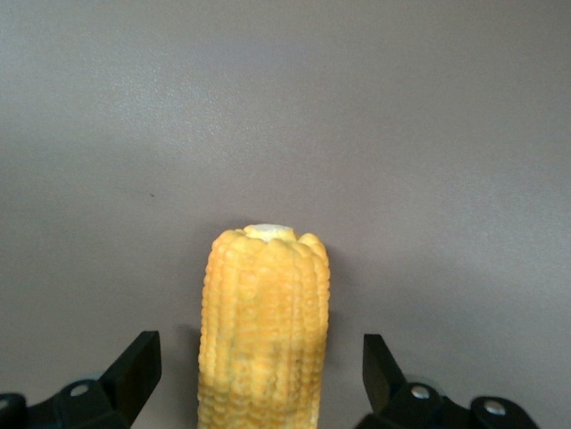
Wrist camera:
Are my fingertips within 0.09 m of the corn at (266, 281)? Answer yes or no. yes
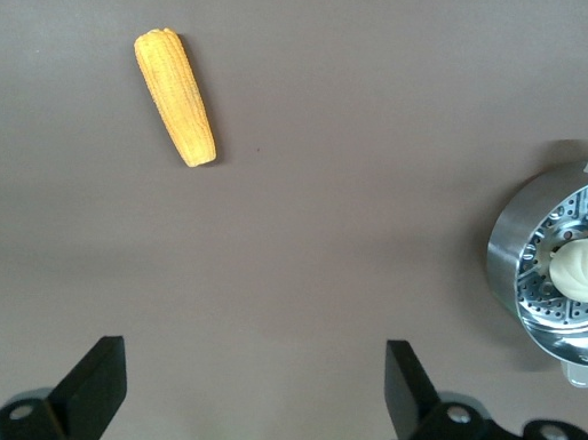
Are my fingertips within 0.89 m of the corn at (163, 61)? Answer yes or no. yes
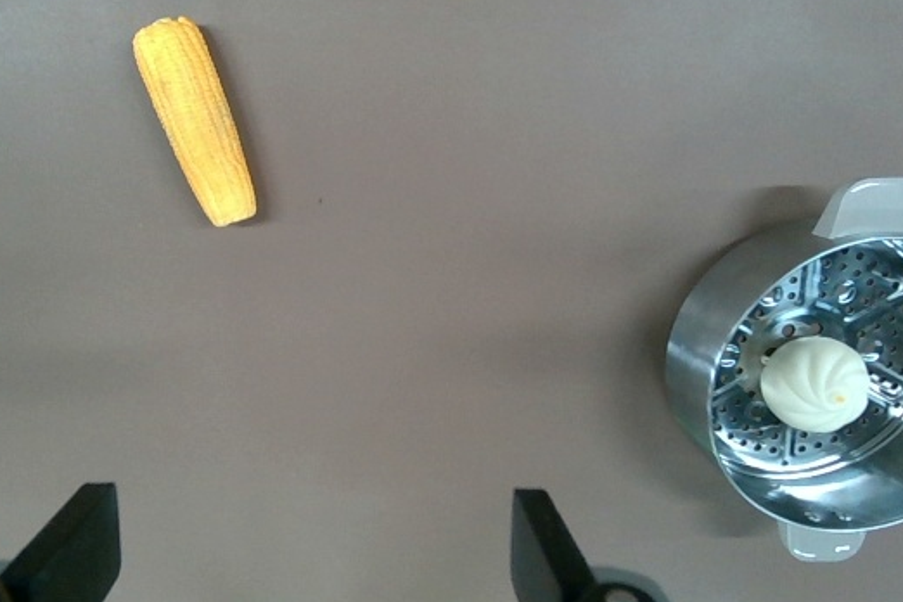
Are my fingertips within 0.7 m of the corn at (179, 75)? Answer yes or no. yes
